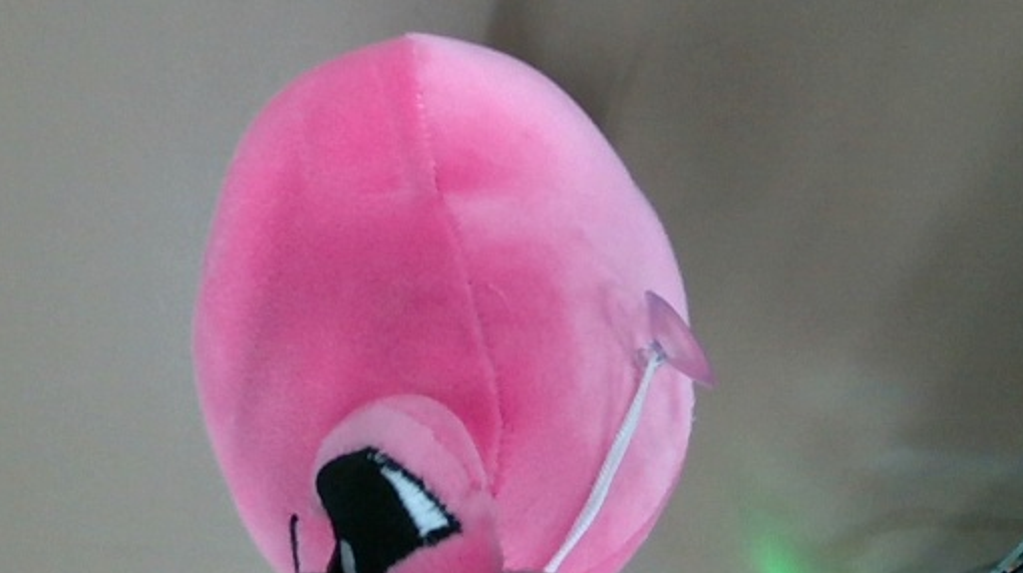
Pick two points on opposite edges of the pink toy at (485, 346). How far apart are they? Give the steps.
True span ≈ 14.2 cm
Opposite edges: (228, 475), (671, 254)
Span in the image = √((671 - 228)² + (475 - 254)²) = 495 px
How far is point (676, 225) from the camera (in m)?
0.579
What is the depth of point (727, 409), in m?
0.694
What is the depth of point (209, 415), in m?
0.194
